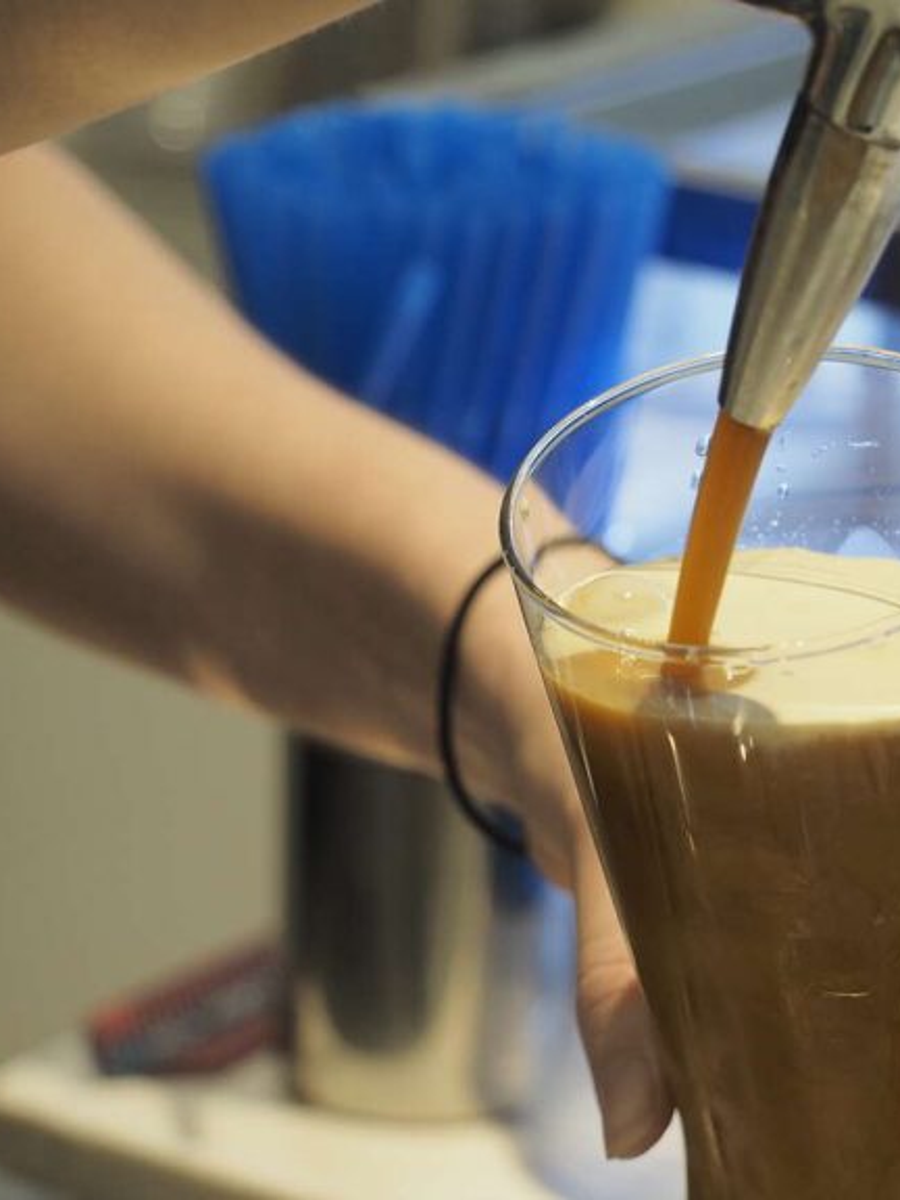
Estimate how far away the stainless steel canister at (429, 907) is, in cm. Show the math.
Endpoints: (408, 771), (408, 1122)
Actual span ≈ 13.3 cm
Span in the image = 1122 - 771 = 351 px
Focal length ≈ 2490 px
Depth = focal length * actual span / span in the image = 2490 * 13.3 / 351 = 94.4 cm
